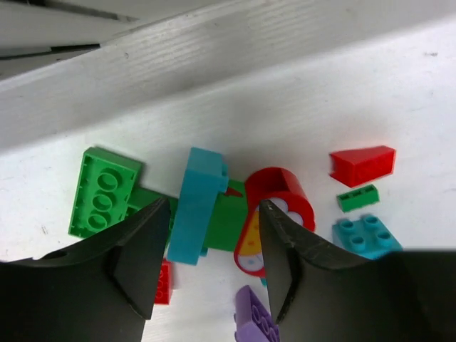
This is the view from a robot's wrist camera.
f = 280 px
From the wrist camera view, how far is the teal lego near 204,177 from the fingertips? In millimetres, please.
Answer:
16 millimetres
if the hand moves 8 millimetres straight ahead, does it still fall short of the green brick near 353,199
A. No
B. Yes
Answer:
B. Yes
sideways move needed to align with the green brick near 353,199?
A. 90 millimetres right
B. 90 millimetres left
Answer:
A. 90 millimetres right
How far should you strafe to line up with the purple lego near 255,327?
A. 29 millimetres left
B. 29 millimetres right
Answer:
B. 29 millimetres right
depth of the purple lego near 255,327
A. 59 millimetres
B. 32 millimetres
C. 200 millimetres
D. 108 millimetres
Answer:
C. 200 millimetres
